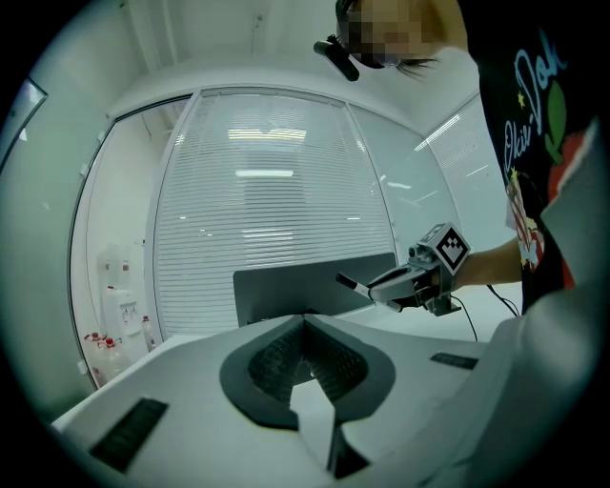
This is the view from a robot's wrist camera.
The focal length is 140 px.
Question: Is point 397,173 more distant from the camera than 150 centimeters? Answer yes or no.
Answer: No.

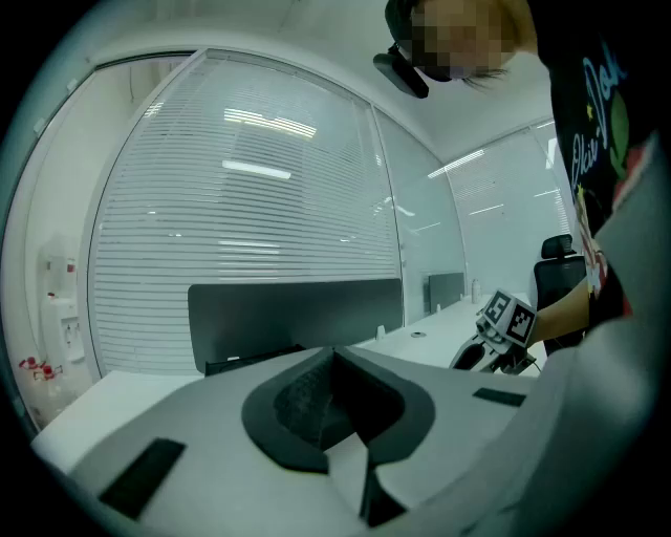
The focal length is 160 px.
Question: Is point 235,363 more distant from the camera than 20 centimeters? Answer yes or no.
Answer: Yes.

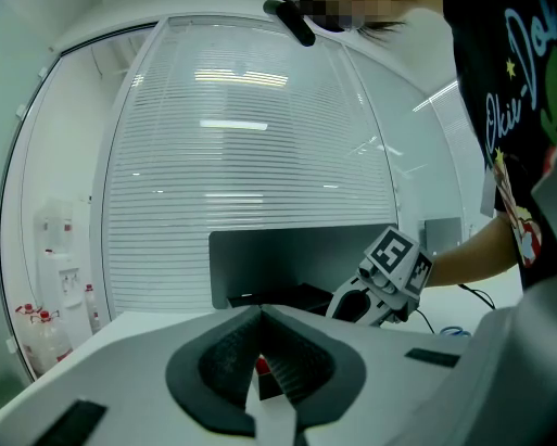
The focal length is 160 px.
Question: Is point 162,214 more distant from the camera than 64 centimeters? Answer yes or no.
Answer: No.

